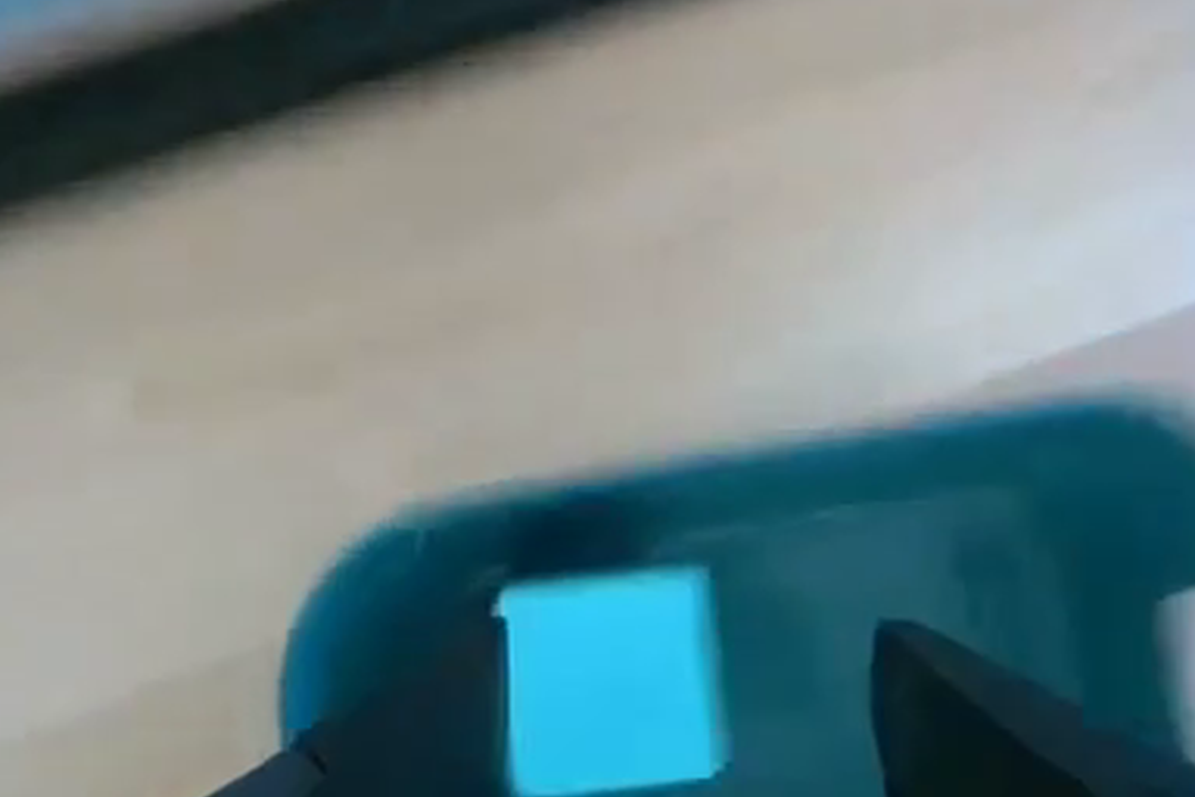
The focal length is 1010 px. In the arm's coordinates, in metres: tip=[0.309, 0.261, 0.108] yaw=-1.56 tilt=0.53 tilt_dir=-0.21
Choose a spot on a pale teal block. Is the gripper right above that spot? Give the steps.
Pale teal block: at (611, 680)
Spot straight below the gripper: (615, 674)
Error right in the image ≈ -0.001 m
Error up in the image ≈ -0.001 m
Image right, in the arm's axes = (cos(yaw), sin(yaw)) = (cos(-1.56), sin(-1.56)) = (0.011, -1.000)
Image up, in the arm's axes = (-sin(yaw), cos(yaw)) = (1.000, 0.011)
Move = error right · image right + error up · image up = -0.001 · (0.011, -1.000) + (-0.001) · (1.000, 0.011) = (-0.001, 0.001) m
Target = tip + move = (0.309, 0.261) + (-0.001, 0.001) = (0.308, 0.262) m
Length of the move = √((-0.001)² + 0.001²) = 0.001 m
Lined up (within 0.02 m)? 0.001 < 0.02, so yes
